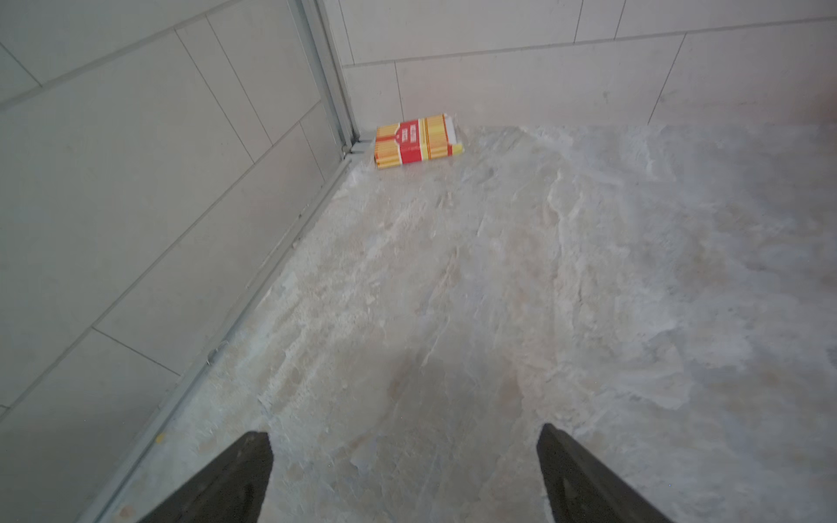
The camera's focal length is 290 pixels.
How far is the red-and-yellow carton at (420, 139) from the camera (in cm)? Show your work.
True size: about 10.2 cm
Endpoints: (374, 148), (456, 133)
Size in pixels = sqrt((456 - 374)^2 + (148 - 133)^2) = 83 px
Distance = focal length * true size / size in pixels = 290 * 10.2 / 83 = 35.6 cm
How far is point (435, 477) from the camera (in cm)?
15.8
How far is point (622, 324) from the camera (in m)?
0.189
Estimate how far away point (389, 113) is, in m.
0.420
